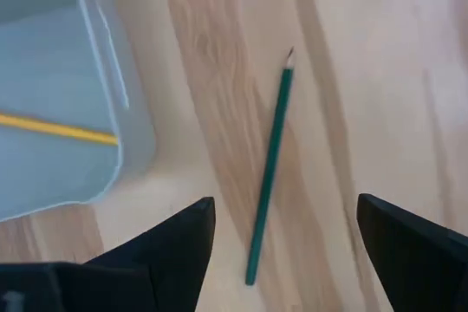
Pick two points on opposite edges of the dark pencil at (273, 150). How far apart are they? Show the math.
Physical span: about 17.9 cm
Endpoints: (249, 285), (292, 48)
Span in pixels = sqrt((292 - 249)^2 + (285 - 48)^2) = 241 px
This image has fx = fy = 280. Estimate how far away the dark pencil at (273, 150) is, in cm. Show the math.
Depth = focal length * physical span / span in pixels = 280 * 17.9 / 241 = 20.8 cm
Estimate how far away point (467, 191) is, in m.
0.221
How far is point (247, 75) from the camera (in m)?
0.205
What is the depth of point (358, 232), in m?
0.216
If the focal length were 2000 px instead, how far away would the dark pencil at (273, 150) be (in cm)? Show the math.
Depth = focal length * physical span / span in pixels = 2000 * 17.9 / 241 = 148.5 cm
